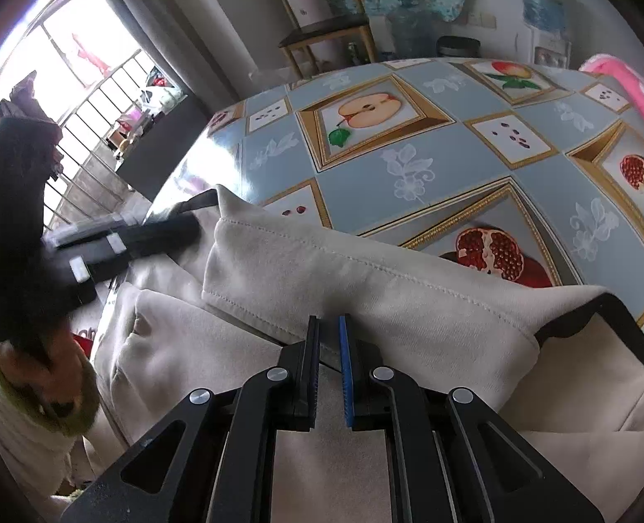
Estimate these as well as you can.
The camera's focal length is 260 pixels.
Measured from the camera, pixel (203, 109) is 116.3 centimetres away.
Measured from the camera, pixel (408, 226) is 15.3 centimetres away.
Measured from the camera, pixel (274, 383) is 7.0 centimetres away.
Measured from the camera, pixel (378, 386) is 7.1 centimetres away.
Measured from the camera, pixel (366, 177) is 18.4 centimetres away.
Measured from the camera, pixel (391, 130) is 19.9 centimetres away.
